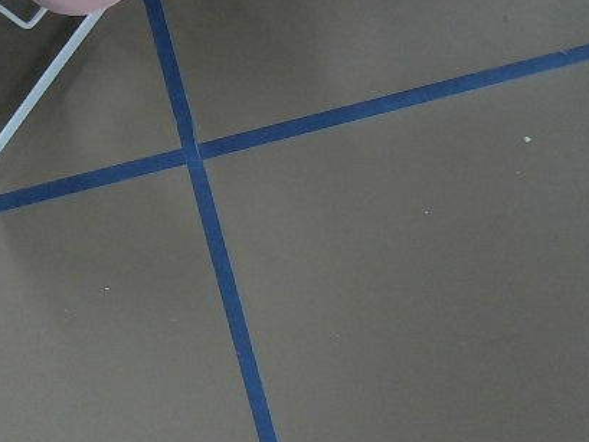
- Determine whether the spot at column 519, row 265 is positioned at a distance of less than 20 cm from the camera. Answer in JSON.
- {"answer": false}
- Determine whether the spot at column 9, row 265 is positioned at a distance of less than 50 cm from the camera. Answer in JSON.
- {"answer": true}
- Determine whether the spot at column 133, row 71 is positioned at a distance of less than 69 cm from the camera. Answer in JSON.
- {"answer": true}
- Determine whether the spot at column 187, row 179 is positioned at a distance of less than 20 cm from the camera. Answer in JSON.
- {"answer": false}
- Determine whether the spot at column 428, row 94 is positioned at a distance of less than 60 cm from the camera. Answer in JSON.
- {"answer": true}
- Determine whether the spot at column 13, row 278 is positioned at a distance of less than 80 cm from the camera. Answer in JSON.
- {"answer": true}
